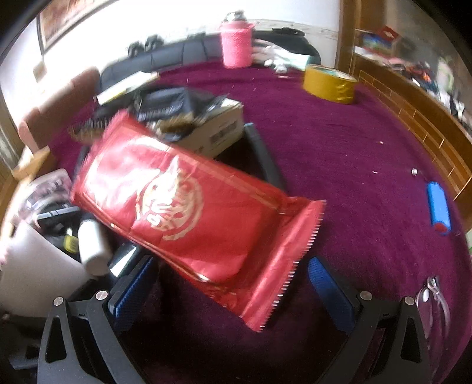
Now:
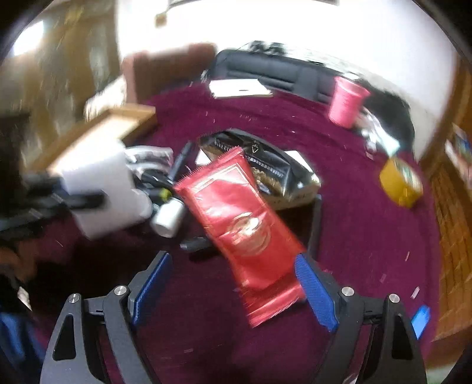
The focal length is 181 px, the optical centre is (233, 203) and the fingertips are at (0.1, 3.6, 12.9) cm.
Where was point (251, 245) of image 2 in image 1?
[179, 216]
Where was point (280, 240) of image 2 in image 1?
[218, 186]
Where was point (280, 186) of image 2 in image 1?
[184, 115]
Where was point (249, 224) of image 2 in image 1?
[162, 186]
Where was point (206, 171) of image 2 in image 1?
[91, 158]
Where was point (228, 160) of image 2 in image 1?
[112, 131]
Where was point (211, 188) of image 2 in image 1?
[99, 171]
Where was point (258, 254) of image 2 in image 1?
[196, 224]
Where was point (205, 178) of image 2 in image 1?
[92, 166]
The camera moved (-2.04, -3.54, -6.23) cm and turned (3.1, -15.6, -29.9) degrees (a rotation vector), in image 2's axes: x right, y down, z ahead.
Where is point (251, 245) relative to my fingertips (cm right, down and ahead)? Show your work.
In image 1: (179, 216)
Lens distortion: small
With the camera's turn undone = (179, 216) rotated by (-3.1, 15.6, 29.9) degrees = (226, 210)
Parallax in y = 210 − 245 = -35 px
Pixels from centre = 210 − 203 = 7 px
Depth = (focal length × move down − pixels from centre × move ahead) ÷ parallax = (181 × (-3.54) − 7 × (-6.23)) ÷ (-35) = (-640.74 − (-43.61)) ÷ (-35) = -597.13 ÷ (-35) = 17.1 cm
Right of the camera = (x − centre x) × depth ÷ focal length = (251 − 233) × 17.1 ÷ 181 = 1.7 cm
Down from the camera = (y − centre y) × depth ÷ focal length = (245 − 203) × 17.1 ÷ 181 = 4.0 cm
From the fingertips = (right, down, depth) − fingertips = (1.7, 4.0, 17.1) − (0.1, 3.6, 12.9) = (1.6, 0.4, 4.2) cm
Between the fingers? no
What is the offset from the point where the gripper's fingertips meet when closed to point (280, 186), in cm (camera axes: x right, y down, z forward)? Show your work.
In image 1: (184, 115)
Lens distortion: too large to triangulate
Depth by eye ≈ 17.2 cm
Right of the camera ≈ 4.7 cm
Down from the camera ≈ -1.7 cm
From the fingertips = (right, down, depth) − fingertips = (4.7, -1.7, 17.2) − (0.1, 3.6, 12.9) = (4.6, -5.3, 4.3) cm
Between the fingers? no
